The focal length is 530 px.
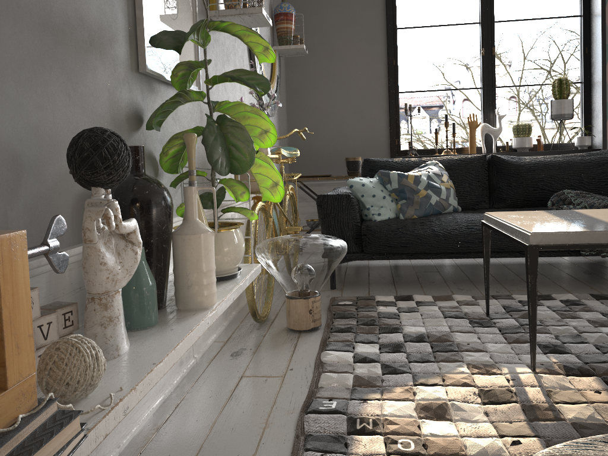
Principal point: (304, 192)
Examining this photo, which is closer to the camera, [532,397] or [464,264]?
[532,397]

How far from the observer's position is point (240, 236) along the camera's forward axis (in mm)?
1798

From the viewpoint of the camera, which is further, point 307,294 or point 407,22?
point 407,22

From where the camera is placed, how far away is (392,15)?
4.86 meters

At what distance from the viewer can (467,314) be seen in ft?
8.25

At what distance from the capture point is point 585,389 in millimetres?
1689

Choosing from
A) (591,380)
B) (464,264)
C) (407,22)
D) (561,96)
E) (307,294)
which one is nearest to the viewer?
(591,380)

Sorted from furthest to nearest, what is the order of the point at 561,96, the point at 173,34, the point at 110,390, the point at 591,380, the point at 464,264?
the point at 561,96, the point at 464,264, the point at 591,380, the point at 173,34, the point at 110,390

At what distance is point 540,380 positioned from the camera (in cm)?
175

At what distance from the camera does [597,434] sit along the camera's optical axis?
140cm

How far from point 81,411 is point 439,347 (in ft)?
5.37

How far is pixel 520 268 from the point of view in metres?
3.58

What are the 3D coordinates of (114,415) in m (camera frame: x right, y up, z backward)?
(-0.31, -0.37, -0.86)

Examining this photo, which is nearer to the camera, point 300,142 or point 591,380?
point 591,380

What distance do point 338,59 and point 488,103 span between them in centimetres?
143

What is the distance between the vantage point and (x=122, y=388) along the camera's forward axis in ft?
3.04

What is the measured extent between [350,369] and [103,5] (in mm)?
1461

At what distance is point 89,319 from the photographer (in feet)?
3.52

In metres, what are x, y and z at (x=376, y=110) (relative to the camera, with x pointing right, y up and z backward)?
(0.66, 0.73, -4.73)

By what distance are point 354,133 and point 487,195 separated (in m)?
1.49

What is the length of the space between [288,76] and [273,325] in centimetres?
283

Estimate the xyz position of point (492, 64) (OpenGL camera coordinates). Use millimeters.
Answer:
(1713, 1160, -4774)

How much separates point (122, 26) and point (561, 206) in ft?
8.72
